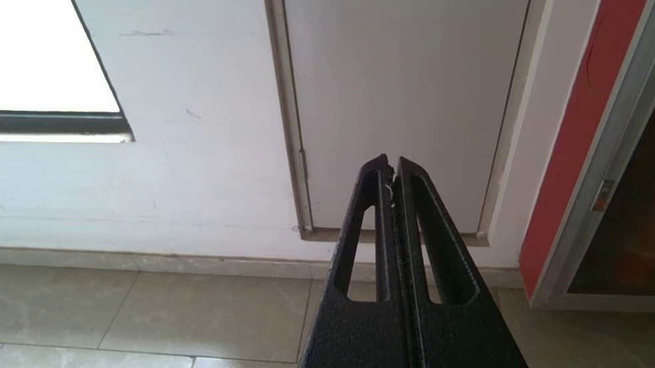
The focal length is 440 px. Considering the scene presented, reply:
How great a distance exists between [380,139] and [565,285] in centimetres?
59.8

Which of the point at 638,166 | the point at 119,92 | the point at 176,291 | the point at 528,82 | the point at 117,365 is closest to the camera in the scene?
the point at 638,166

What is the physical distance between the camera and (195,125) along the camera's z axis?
1121mm

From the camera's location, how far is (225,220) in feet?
4.392

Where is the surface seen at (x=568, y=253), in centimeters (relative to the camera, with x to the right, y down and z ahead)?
(56.7, 16.3, 99.2)

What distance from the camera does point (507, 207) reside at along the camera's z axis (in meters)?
1.165

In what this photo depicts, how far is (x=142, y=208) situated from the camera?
1.349 meters

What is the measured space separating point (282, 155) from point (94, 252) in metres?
0.825

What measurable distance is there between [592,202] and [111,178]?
124.3 centimetres

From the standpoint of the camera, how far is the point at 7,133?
1.256m

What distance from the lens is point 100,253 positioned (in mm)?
1515

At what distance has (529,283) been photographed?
3.757 feet

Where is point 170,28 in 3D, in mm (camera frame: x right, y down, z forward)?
(-337, -335, 963)

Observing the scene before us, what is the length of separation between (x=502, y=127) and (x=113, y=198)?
1117mm

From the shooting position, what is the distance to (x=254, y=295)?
1417 millimetres

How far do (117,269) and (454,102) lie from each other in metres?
1.244

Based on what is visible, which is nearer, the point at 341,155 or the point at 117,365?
the point at 341,155

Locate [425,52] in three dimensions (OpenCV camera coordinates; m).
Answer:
(0.216, -0.289, 0.952)

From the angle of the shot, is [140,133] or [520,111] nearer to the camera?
[520,111]

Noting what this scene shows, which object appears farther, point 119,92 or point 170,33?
point 119,92

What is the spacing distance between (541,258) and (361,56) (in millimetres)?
674

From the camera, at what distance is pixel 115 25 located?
0.976m

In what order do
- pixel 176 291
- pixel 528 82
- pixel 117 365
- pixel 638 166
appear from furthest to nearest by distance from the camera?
pixel 176 291 → pixel 117 365 → pixel 528 82 → pixel 638 166
